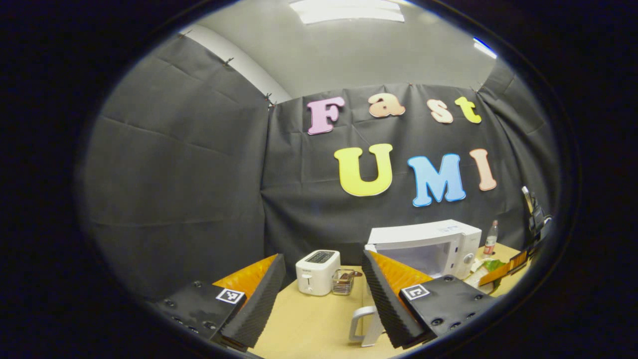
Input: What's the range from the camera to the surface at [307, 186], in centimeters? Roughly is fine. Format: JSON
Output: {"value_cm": 96}
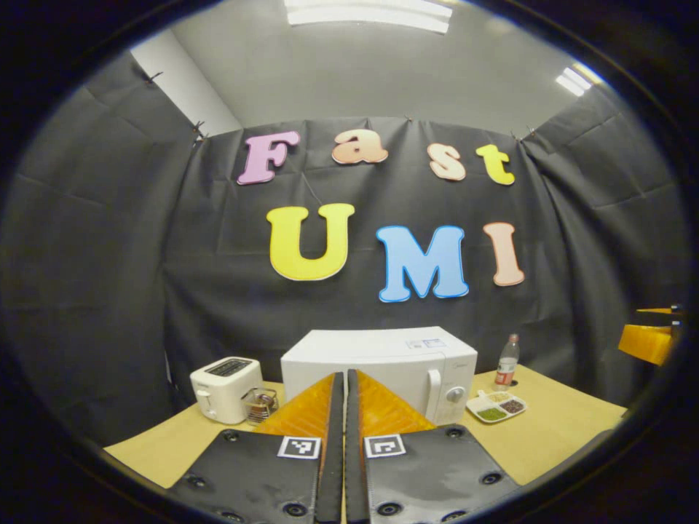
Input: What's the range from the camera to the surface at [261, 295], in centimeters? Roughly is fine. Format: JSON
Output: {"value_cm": 82}
